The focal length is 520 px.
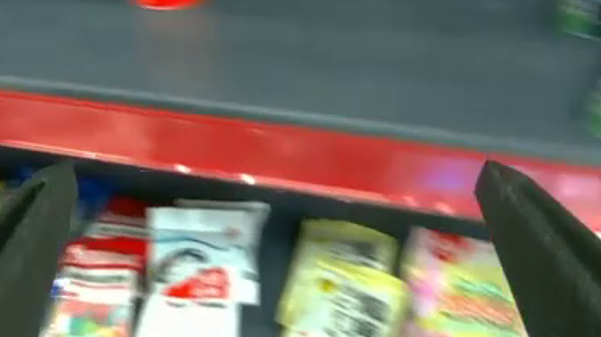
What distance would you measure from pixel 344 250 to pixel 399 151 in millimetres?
454

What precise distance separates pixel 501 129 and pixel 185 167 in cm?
20.1

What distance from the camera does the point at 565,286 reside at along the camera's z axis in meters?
0.097

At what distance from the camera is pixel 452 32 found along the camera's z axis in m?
0.445

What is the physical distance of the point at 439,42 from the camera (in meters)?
0.432

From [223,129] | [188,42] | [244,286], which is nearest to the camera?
[223,129]

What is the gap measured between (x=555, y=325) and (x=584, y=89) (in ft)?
1.072

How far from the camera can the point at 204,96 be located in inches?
13.87

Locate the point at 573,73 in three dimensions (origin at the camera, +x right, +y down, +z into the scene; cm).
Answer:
(18.8, -6.5, 39.8)

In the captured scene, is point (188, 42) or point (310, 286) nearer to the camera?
point (188, 42)

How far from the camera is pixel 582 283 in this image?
3.64 inches

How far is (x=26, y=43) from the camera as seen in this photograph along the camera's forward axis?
1.354 feet

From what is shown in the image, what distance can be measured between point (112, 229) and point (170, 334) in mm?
207

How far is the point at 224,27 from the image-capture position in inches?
17.35

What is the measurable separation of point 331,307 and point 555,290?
24.23 inches

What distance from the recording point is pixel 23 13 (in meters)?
0.459

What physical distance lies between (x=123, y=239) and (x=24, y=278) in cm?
69.0

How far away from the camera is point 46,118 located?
1.180 feet

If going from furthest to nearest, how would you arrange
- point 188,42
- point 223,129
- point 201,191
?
point 201,191, point 188,42, point 223,129

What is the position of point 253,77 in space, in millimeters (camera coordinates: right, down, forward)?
(-33, -64, 377)

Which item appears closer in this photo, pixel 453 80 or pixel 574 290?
pixel 574 290

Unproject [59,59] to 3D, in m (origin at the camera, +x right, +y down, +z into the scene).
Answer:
(-0.185, -0.084, 0.391)

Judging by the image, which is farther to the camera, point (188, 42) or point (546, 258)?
point (188, 42)
